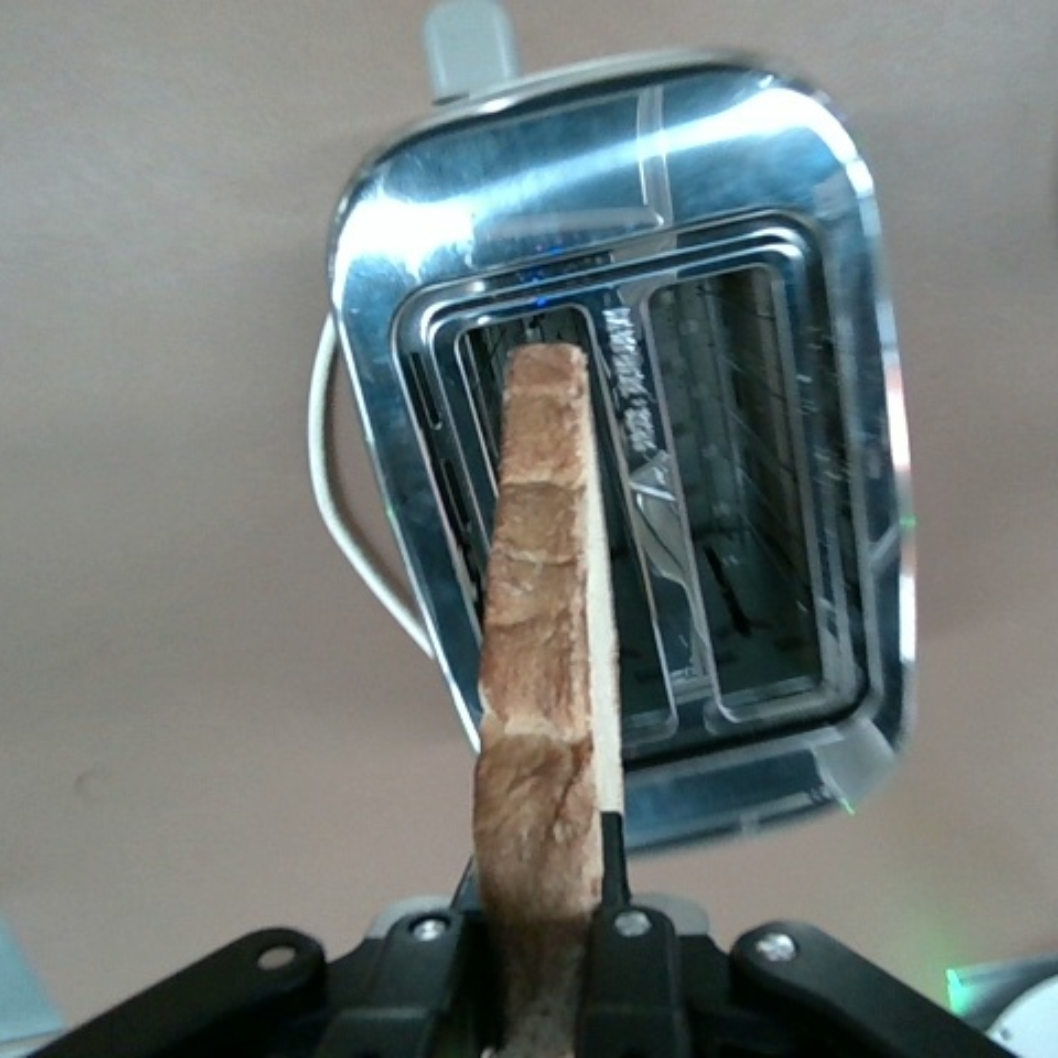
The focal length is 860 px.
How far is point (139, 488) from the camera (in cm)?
42.1
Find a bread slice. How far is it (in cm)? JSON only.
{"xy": [549, 732], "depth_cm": 13.3}
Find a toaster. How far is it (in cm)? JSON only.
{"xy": [662, 214], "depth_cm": 22.0}
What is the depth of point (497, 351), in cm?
23.3
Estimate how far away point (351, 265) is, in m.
0.219
